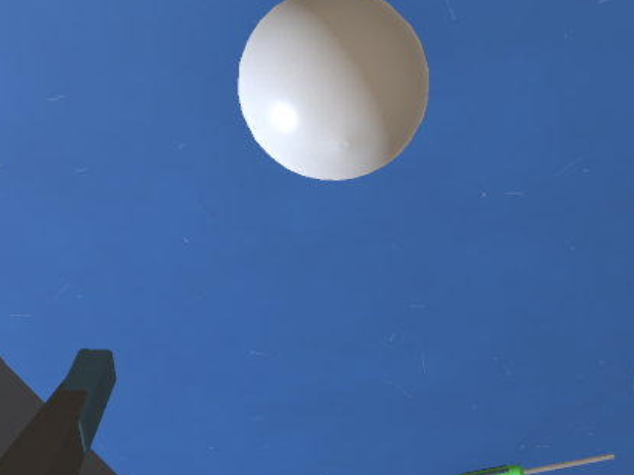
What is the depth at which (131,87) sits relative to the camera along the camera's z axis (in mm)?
300

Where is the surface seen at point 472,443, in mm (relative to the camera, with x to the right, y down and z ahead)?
(107, 142, 526)

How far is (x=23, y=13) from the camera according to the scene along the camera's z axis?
0.275 metres

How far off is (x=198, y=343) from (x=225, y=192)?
0.369ft

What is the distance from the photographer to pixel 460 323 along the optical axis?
1.401 ft

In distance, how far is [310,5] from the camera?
24.2 cm

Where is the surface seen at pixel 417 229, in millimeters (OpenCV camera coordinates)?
(49, -4, 370)

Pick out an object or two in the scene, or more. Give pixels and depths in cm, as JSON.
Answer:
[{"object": "ball", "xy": [333, 84], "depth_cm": 23.5}]

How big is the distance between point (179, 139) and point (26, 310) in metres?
0.137

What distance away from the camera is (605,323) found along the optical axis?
0.439 meters

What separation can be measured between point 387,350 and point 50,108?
232mm

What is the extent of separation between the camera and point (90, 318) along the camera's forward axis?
39.8 cm

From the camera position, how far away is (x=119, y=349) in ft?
1.372

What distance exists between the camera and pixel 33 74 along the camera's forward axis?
0.293 meters

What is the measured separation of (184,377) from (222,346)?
0.036 meters
